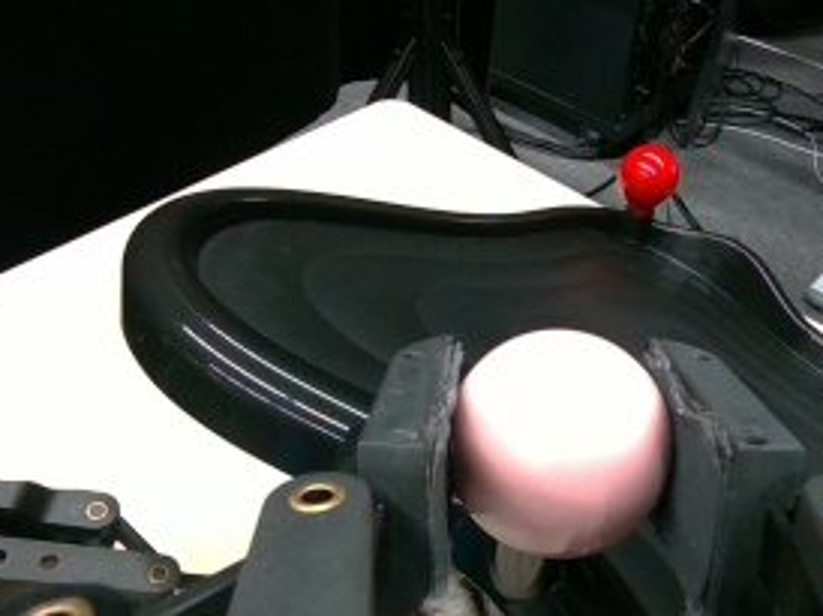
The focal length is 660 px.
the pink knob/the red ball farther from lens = The red ball.
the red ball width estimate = 3.2 centimeters.
